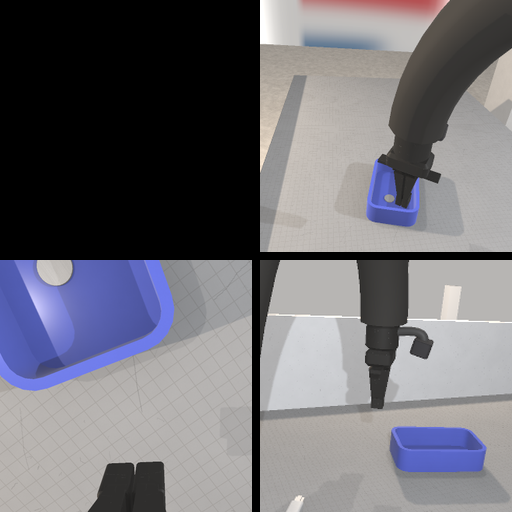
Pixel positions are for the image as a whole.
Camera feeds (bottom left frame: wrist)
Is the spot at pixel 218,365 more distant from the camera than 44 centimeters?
no
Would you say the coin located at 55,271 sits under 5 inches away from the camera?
no
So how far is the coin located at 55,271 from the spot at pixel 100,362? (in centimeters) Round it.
7 centimeters
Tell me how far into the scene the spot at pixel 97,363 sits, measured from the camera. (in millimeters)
161 millimeters
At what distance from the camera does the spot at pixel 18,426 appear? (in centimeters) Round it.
22 centimeters
